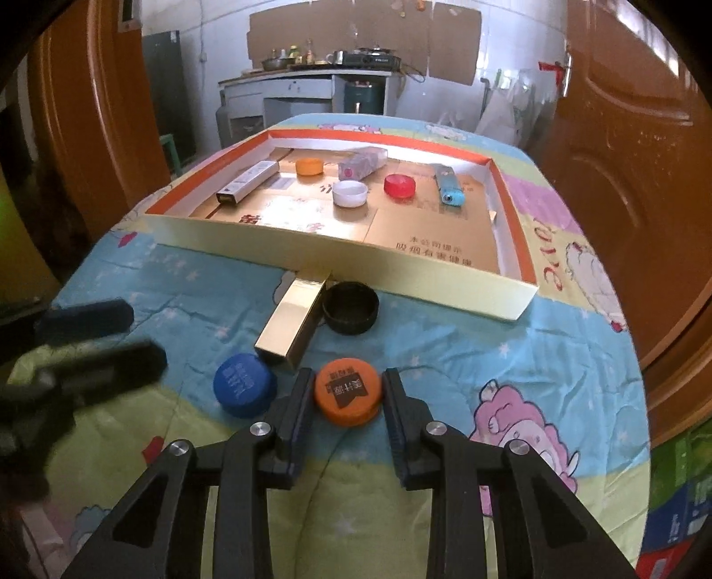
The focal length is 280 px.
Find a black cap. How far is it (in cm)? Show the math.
Position in the image: (349, 304)
Edge pixels: (322, 308), (378, 308)
Apparent size = 378 - 322 = 56 px
Real size: about 2.9 cm
Distance = focal length * real size / apparent size = 280 * 2.9 / 56 = 14.5 cm
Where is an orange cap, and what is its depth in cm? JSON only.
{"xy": [347, 386], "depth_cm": 11.3}
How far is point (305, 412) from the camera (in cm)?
9.1
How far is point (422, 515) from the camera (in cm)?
8.6
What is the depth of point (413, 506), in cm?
9.0
